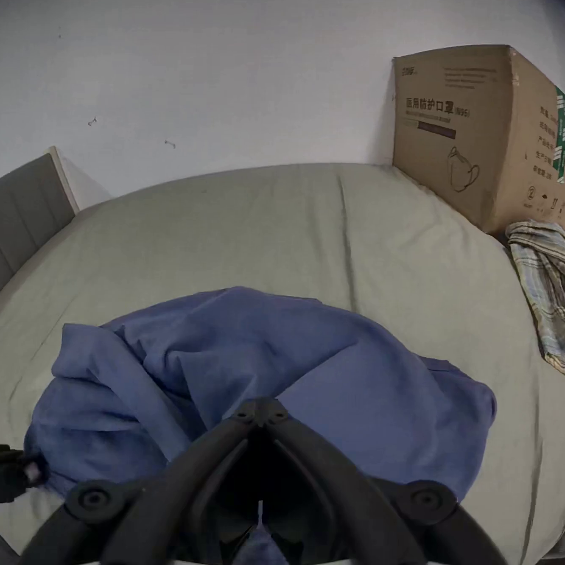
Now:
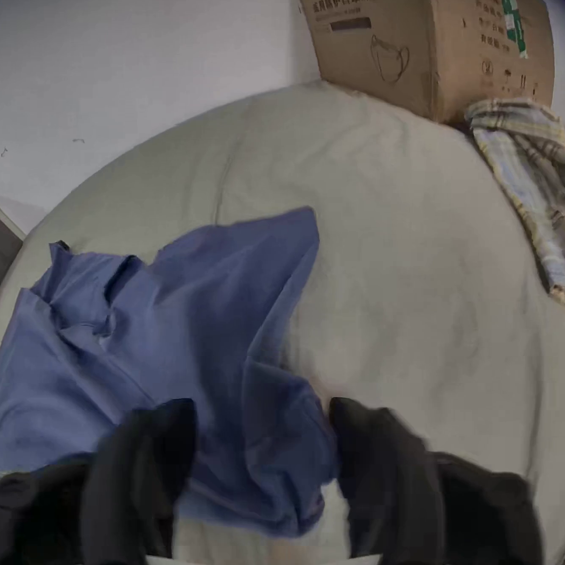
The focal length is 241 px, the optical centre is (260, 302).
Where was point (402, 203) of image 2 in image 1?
[467, 291]
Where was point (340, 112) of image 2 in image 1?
[418, 207]
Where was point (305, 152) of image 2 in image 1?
[403, 238]
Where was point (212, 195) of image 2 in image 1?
[340, 250]
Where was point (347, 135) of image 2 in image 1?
[428, 231]
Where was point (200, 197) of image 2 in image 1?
[329, 248]
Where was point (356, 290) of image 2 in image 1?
[449, 337]
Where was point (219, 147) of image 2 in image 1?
[328, 208]
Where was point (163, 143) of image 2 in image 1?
[259, 181]
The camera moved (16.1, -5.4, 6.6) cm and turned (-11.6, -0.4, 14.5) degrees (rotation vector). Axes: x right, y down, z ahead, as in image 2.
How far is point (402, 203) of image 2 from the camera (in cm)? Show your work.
In image 1: (467, 291)
Lens distortion: too large to triangulate
Estimated depth ≈ 19.4 cm
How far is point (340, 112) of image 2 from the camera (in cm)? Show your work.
In image 1: (418, 207)
Lens distortion: too large to triangulate
Estimated depth ≈ 35.4 cm
